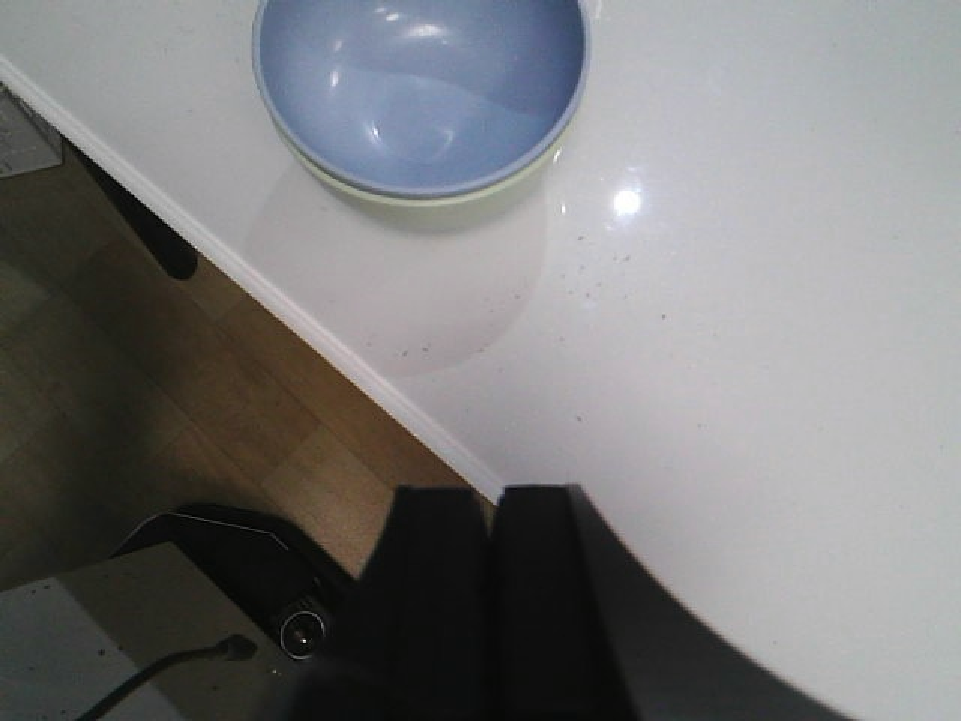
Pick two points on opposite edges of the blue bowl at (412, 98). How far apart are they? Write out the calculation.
Real size ≈ 12.8 cm
Edge pixels: (265, 99), (578, 99)
Apparent size = 578 - 265 = 313 px
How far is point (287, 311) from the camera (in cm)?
34.2
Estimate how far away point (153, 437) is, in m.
1.233
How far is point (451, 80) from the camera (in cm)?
36.4
